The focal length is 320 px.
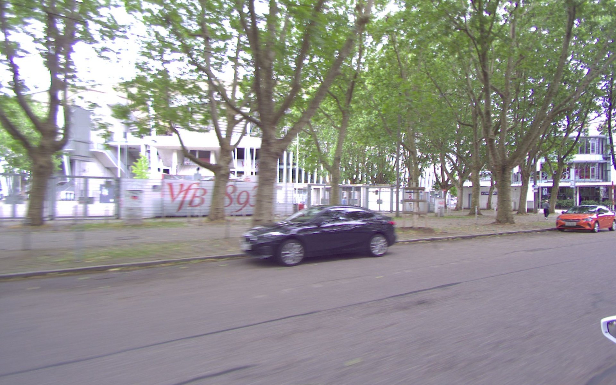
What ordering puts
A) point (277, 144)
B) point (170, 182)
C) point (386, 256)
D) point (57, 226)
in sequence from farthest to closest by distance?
point (170, 182)
point (57, 226)
point (277, 144)
point (386, 256)

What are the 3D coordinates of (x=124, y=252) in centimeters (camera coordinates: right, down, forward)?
(-487, 145, 826)

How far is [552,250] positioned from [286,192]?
19326 mm

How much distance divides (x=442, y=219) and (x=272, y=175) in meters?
14.2

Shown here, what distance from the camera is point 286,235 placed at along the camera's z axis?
7723 millimetres

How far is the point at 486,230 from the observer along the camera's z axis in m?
15.3

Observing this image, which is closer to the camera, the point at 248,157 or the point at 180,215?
the point at 180,215

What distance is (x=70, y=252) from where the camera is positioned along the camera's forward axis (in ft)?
26.9

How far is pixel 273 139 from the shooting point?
11.2m

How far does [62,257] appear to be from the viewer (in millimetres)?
7630

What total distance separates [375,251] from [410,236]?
4.40 m

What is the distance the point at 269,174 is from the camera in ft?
36.7

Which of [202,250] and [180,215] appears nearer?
[202,250]

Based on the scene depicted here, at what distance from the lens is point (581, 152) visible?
195 feet

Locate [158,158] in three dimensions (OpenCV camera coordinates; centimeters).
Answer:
(-3602, -822, 7505)

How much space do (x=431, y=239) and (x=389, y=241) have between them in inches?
161

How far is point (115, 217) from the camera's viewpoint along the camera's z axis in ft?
59.8

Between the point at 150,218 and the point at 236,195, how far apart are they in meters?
7.53

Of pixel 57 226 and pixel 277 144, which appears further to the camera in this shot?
pixel 57 226

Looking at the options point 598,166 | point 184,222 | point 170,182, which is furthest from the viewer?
point 598,166

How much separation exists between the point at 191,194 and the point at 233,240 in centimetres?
1323

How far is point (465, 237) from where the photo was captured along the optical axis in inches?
514

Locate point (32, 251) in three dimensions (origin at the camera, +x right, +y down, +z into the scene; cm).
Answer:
(-728, 142, 827)
